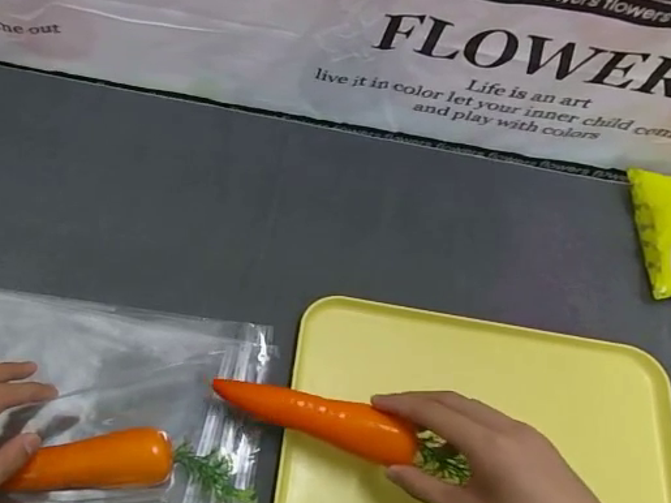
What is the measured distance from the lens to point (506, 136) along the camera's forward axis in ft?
2.199

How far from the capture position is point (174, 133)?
0.614 metres

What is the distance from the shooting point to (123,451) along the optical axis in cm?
42.4

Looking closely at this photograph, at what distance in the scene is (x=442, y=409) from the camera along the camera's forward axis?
16.19 inches

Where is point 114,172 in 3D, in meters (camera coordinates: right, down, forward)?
(-0.206, -0.082, 0.567)

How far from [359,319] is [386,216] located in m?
0.131

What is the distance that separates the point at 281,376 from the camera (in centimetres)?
50.2

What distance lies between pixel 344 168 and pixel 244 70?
141 mm

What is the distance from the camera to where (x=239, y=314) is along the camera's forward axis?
0.523m

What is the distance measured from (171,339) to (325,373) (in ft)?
0.418

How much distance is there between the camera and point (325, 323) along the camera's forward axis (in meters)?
0.520

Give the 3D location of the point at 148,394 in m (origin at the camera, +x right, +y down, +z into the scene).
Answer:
(-0.140, 0.119, 0.456)

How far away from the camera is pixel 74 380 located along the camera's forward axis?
446 millimetres

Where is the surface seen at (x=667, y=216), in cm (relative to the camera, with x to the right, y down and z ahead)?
(29.6, -3.5, 63.2)

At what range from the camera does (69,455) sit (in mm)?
420
